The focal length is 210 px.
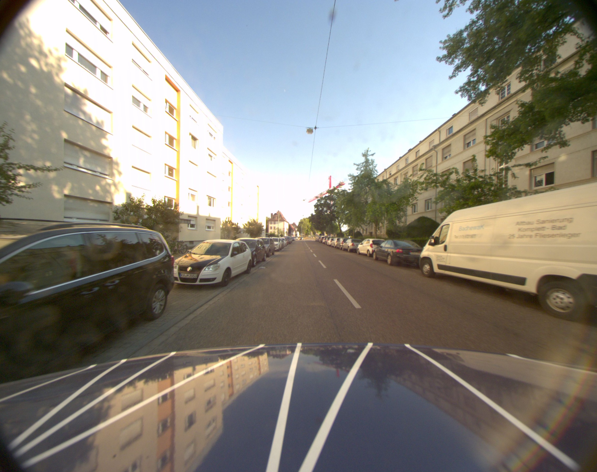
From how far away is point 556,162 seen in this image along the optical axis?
588 inches

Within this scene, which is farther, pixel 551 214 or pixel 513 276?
pixel 513 276

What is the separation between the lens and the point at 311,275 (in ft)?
29.2

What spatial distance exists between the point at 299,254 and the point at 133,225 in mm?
12655

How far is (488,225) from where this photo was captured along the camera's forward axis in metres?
5.43

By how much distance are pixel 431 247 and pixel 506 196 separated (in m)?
7.26

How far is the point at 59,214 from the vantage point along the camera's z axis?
10.3 metres

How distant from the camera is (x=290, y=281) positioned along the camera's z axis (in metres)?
7.91

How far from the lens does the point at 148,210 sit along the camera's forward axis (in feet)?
41.9

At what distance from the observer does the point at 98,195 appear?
12.1 m

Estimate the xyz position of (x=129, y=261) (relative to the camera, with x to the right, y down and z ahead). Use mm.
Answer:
(-3291, 445, 4050)

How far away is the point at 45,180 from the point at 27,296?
11931 mm

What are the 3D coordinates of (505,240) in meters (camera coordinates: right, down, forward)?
(4.82, 0.06, 4.92)

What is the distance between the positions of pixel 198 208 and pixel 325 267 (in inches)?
680

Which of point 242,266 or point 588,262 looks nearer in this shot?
point 588,262

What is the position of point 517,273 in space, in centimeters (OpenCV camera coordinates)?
(477, 76, 458)

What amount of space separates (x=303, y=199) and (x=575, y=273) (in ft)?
142

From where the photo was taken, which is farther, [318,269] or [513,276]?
[318,269]

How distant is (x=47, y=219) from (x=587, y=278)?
1780 cm

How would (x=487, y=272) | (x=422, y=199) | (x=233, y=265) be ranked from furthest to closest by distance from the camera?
1. (x=422, y=199)
2. (x=233, y=265)
3. (x=487, y=272)

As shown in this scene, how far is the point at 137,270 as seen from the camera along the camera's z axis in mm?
3456

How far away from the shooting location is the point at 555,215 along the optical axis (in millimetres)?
4026

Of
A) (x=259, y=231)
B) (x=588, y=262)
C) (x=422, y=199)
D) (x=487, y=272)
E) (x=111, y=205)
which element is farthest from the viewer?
(x=259, y=231)
